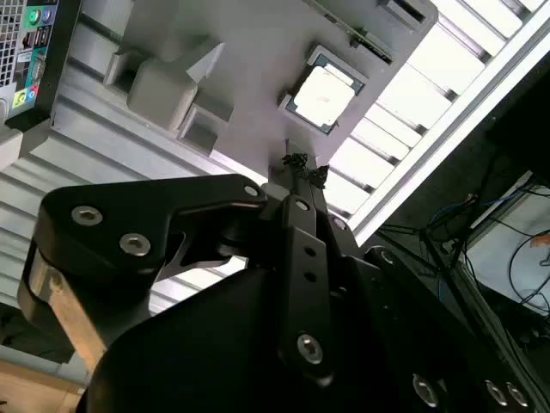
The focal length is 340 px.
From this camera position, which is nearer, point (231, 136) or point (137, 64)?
point (137, 64)

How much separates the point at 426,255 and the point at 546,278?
55.0 cm

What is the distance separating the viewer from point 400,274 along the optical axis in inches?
4.42

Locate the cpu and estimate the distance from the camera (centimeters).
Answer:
[323,95], 29.8 centimeters

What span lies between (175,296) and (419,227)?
3.990 feet

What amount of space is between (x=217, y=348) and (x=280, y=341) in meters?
0.012

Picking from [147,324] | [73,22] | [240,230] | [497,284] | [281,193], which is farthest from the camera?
[497,284]

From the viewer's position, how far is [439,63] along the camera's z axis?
0.301 m

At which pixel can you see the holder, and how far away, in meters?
(250,59), 0.297 meters

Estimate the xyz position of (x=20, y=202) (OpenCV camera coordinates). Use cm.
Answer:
(-29.1, -0.3, 38.8)

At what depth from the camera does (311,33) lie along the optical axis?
0.934 feet

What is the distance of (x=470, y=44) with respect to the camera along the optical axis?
294 mm

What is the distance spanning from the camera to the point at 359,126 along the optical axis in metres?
0.335

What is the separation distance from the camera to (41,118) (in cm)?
30.8

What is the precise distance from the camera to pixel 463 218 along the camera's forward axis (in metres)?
1.307

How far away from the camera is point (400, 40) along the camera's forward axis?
0.936 feet

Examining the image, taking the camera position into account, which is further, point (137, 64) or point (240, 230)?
point (137, 64)

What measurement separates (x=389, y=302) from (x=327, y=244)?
3.3 cm

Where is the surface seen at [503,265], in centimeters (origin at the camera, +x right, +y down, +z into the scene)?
(92.2, 24.3, 135.5)
